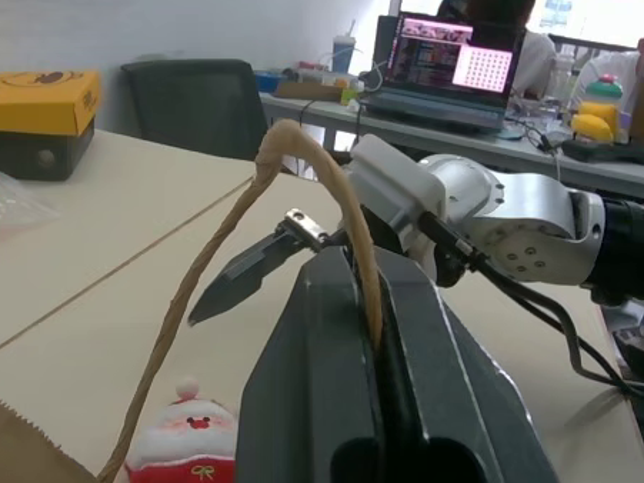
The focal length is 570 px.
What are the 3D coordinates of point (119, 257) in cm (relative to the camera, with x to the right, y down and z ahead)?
(-19.6, 1.6, 53.4)

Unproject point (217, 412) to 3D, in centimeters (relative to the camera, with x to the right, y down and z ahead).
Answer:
(-5.8, 9.4, 31.2)

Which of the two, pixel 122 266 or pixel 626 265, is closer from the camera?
pixel 626 265

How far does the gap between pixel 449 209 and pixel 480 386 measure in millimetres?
288

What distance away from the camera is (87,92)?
0.807 meters

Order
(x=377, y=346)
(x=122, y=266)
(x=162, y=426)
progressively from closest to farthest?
(x=377, y=346) → (x=162, y=426) → (x=122, y=266)

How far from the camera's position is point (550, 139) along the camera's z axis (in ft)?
4.228

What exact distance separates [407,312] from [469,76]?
142.3cm

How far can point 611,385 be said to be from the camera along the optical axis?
0.448 metres

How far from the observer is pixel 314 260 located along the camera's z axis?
0.279 ft

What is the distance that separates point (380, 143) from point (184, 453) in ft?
0.646

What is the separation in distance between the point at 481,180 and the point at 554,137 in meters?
1.059

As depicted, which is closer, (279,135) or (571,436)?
(279,135)

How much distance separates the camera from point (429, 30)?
1.371 metres

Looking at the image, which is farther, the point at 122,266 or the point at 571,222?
the point at 122,266

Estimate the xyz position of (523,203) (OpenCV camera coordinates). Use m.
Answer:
(0.127, -0.024, 0.360)

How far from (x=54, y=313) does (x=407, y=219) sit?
0.302 meters

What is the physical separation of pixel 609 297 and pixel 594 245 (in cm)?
4.8

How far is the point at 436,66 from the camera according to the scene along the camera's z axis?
4.573 feet

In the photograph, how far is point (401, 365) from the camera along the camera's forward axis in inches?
2.52

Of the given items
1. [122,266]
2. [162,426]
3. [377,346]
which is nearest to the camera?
[377,346]

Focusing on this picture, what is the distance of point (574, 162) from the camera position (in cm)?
117.9

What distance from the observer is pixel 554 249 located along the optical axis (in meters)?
0.362
